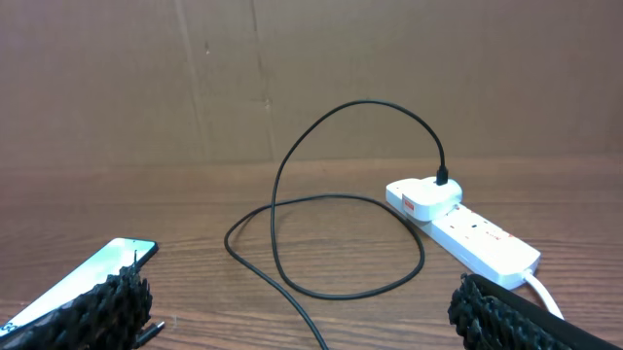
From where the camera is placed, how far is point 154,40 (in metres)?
0.591

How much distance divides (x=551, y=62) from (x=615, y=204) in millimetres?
247

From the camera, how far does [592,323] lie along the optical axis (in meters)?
0.272

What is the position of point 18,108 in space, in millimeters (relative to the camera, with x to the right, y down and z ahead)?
(-639, -145, 691)

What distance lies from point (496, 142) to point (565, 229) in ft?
0.796

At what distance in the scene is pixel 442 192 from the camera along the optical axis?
382mm

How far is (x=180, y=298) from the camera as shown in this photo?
339 millimetres

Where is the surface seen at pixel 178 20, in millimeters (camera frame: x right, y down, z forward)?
(-237, -279, 571)

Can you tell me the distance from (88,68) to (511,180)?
812 millimetres

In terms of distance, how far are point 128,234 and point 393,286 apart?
1.233ft

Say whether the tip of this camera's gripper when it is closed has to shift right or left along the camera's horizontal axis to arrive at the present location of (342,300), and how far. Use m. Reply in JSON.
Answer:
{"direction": "right", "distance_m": 0.034}

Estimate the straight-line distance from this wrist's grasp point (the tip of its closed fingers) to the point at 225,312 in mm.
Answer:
261

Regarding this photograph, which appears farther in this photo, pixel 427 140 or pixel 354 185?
pixel 427 140

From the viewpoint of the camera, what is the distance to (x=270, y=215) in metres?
0.475

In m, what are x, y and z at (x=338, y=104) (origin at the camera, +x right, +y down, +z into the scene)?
(0.056, -0.131, 0.596)

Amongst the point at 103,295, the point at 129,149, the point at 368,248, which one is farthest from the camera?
the point at 129,149

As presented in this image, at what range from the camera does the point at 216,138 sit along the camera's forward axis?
65.8 cm

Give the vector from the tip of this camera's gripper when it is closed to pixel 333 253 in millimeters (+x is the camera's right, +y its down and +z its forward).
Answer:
(30, 62, 290)

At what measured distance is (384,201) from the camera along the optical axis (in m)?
0.481

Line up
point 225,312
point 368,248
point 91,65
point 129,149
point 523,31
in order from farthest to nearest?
point 129,149 → point 91,65 → point 523,31 → point 368,248 → point 225,312

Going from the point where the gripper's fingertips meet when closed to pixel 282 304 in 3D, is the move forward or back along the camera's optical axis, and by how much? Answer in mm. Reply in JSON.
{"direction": "forward", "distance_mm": 226}

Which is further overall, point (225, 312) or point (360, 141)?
point (360, 141)

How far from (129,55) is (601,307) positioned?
2.551ft

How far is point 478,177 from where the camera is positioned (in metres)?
0.520

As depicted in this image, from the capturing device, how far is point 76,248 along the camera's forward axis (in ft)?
1.445

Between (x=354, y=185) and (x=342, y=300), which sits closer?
(x=342, y=300)

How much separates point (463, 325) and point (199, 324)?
11.10 inches
